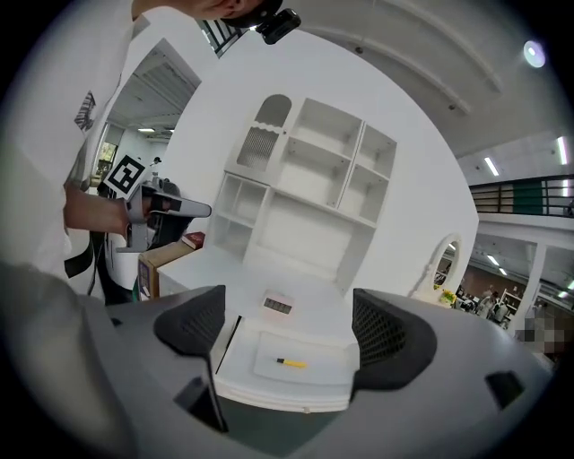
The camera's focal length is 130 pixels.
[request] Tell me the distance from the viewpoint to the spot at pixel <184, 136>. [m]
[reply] 1.063 metres
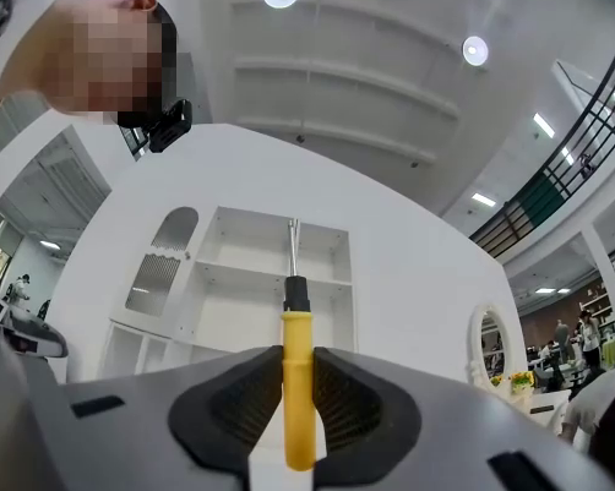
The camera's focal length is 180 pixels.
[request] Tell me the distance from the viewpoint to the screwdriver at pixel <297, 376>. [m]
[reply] 0.098 metres
